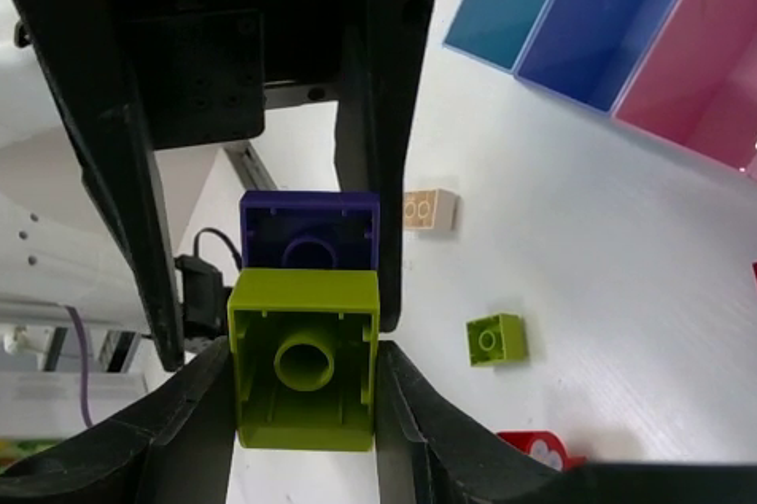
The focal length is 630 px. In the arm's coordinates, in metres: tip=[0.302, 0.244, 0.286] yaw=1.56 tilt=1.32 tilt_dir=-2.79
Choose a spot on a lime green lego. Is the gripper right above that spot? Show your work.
Lime green lego: pixel (304, 325)
Going straight down, the gripper lands at: (306, 352)
Offset right in the picture ≈ 0.013 m
Offset up in the picture ≈ 0.004 m
Picture right, in the arm's axes = (cos(yaw), sin(yaw)) = (cos(1.56), sin(1.56)) = (0.011, 1.000)
Picture up, in the arm's axes = (-sin(yaw), cos(yaw)) = (-1.000, 0.011)
Move = offset right * picture right + offset up * picture up = 0.013 * (0.011, 1.000) + 0.004 * (-1.000, 0.011) = (-0.004, 0.013) m
New position = tip + move = (0.302, 0.244) + (-0.004, 0.013) = (0.298, 0.257) m
Length of the move = sqrt((-0.004)^2 + 0.013^2) = 0.014 m
Lined up (within 0.02 m)? 0.014 < 0.02, so yes
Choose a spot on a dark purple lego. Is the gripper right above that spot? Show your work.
Dark purple lego: pixel (293, 229)
Going straight down, the gripper lands at: (306, 352)
Offset right in the picture ≈ 0.008 m (as if seen from straight overhead; perspective puts the point's pixel left of the landing spot)
Offset up in the picture ≈ 0.027 m
Picture right, in the arm's axes = (cos(yaw), sin(yaw)) = (cos(1.56), sin(1.56)) = (0.011, 1.000)
Picture up, in the arm's axes = (-sin(yaw), cos(yaw)) = (-1.000, 0.011)
Move = offset right * picture right + offset up * picture up = 0.008 * (0.011, 1.000) + 0.027 * (-1.000, 0.011) = (-0.027, 0.008) m
New position = tip + move = (0.302, 0.244) + (-0.027, 0.008) = (0.275, 0.252) m
Length of the move = sqrt((-0.027)^2 + 0.008^2) = 0.028 m
Lined up (within 0.02 m)? 0.028 >= 0.02, so no
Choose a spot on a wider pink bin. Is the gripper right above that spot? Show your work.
Wider pink bin: pixel (727, 85)
Going straight down, the gripper lands at: (306, 352)
Offset right in the picture ≈ 0.010 m
Offset up in the picture ≈ 0.163 m
Picture right, in the arm's axes = (cos(yaw), sin(yaw)) = (cos(1.56), sin(1.56)) = (0.011, 1.000)
Picture up, in the arm's axes = (-sin(yaw), cos(yaw)) = (-1.000, 0.011)
Move = offset right * picture right + offset up * picture up = 0.010 * (0.011, 1.000) + 0.163 * (-1.000, 0.011) = (-0.163, 0.012) m
New position = tip + move = (0.302, 0.244) + (-0.163, 0.012) = (0.139, 0.256) m
Length of the move = sqrt((-0.163)^2 + 0.012^2) = 0.163 m
Lined up (within 0.02 m)? 0.163 >= 0.02, so no
